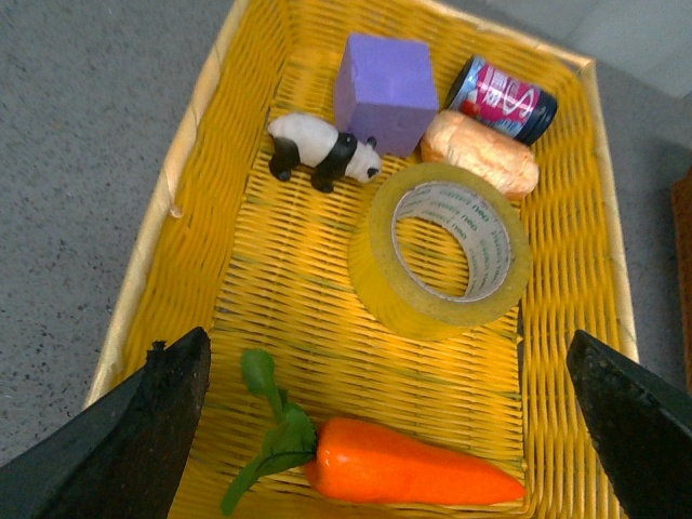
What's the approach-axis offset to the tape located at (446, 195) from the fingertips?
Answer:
19.7 cm
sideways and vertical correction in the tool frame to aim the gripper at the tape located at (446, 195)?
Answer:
right by 5.8 cm / down by 3.7 cm
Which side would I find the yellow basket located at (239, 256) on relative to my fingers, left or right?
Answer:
left
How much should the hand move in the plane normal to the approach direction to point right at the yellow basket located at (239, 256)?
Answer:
left by 7.7 cm / down by 6.5 cm
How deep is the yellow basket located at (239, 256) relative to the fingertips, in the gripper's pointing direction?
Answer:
16.2 cm
